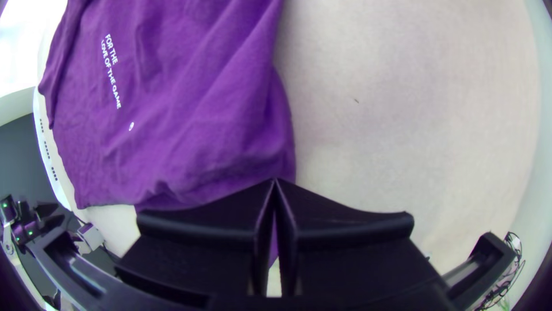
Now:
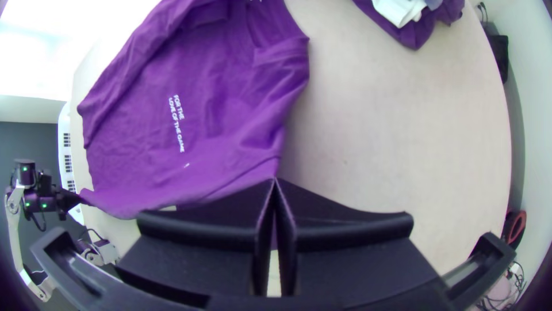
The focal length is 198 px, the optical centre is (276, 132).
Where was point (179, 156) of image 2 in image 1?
[119, 114]
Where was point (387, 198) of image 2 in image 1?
[417, 162]
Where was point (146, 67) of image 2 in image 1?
[83, 14]
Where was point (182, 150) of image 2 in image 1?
[119, 105]
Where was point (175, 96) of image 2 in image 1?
[107, 36]
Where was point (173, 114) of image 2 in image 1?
[106, 60]
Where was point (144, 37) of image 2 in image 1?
out of view
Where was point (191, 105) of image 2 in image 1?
[125, 42]
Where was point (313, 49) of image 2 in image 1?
out of view
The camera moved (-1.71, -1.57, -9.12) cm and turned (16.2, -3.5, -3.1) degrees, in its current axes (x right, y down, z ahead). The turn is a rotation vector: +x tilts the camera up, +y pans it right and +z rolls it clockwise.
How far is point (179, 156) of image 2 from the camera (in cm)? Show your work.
Same point in image 1: (119, 114)
Lens distortion: too large to triangulate
Depth: about 25.8 cm
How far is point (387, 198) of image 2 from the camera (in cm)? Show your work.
Same point in image 1: (417, 162)
Lens distortion: too large to triangulate
Depth: about 19.2 cm
